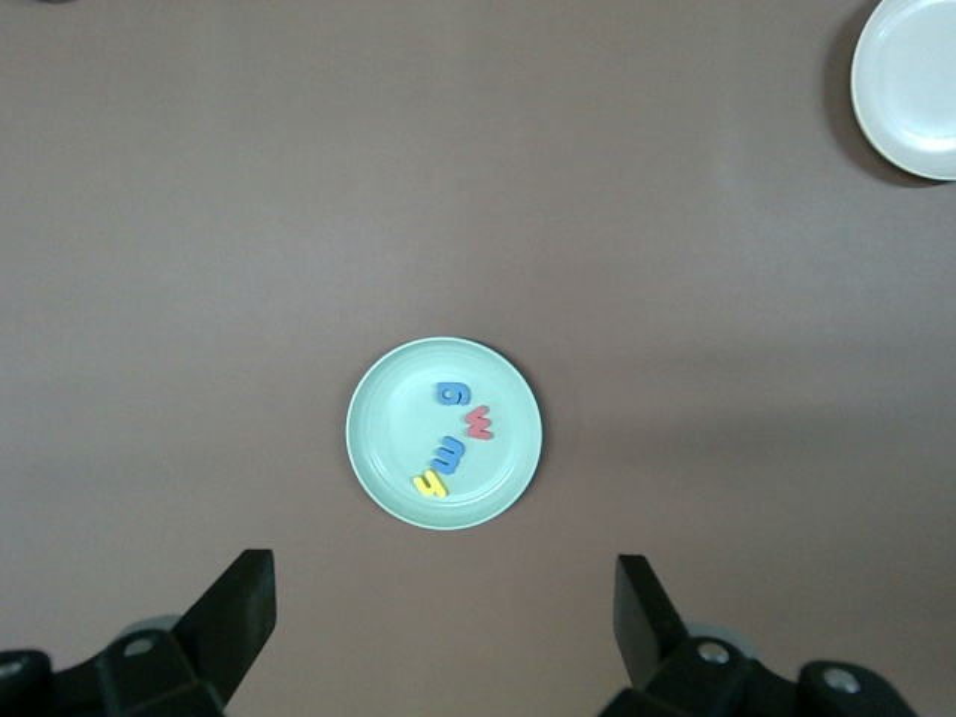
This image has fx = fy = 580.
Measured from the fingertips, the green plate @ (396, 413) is 450 mm away.
